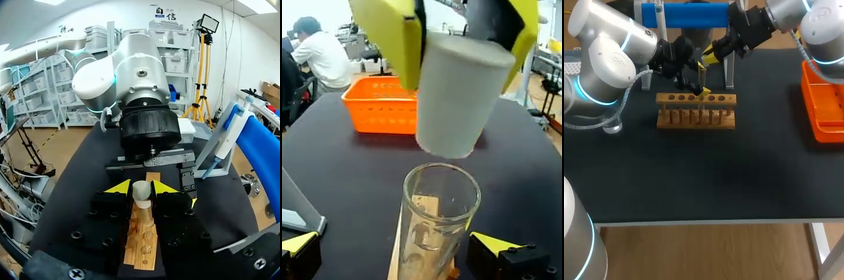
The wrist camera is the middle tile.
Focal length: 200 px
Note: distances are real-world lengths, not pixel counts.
Straight-line distance, the point at column 302, row 148 to the point at column 325, row 244: 10.0 in.
A straight line from the point at column 359, row 64 to the point at column 396, row 124 would be 137.3 in long.
From the viewpoint of this photo, the point at column 325, row 244 is 8.9 in away.
In this image, the depth of the point at column 380, row 106 is roughly 15.7 in.
Measured from the camera, the closer of the point at column 359, row 64 and the point at column 355, row 244 is the point at column 355, row 244.
Comparing the point at column 396, row 124 and the point at column 515, row 187, the more distant object is the point at column 396, row 124.
The camera sees the point at column 302, row 148 at a depth of 15.7 in.
